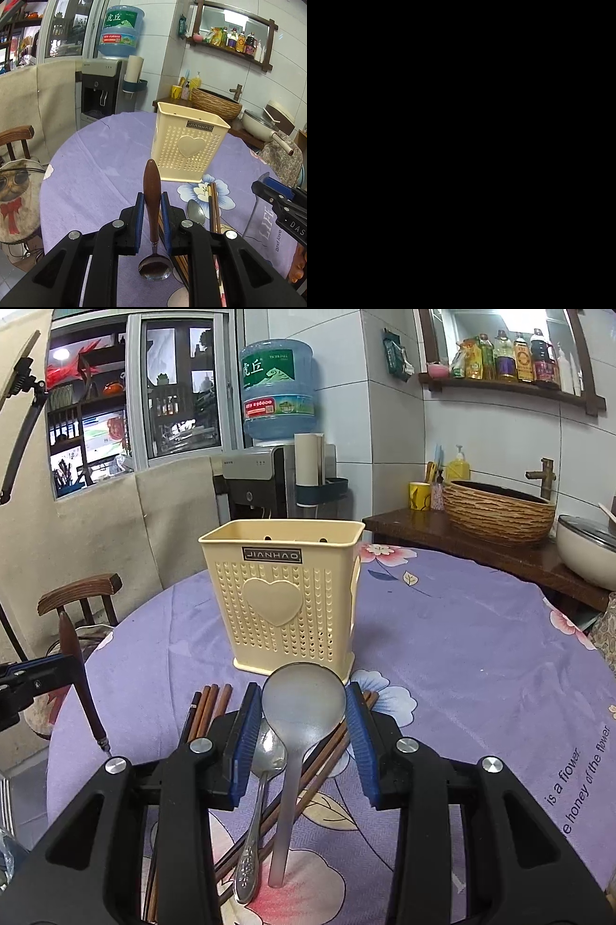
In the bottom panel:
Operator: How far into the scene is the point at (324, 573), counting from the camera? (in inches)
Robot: I'd estimate 8.9 inches.
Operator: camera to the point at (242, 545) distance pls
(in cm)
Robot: Somewhere near 23.4 centimetres.
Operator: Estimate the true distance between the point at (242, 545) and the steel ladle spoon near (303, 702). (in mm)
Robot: Around 156 millimetres.
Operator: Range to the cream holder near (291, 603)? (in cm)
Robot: Roughly 25.2 centimetres.
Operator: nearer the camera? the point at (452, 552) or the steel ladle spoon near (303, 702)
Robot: The steel ladle spoon near (303, 702), by the look of it.
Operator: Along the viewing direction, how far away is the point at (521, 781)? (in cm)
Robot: Its depth is about 16.7 centimetres.
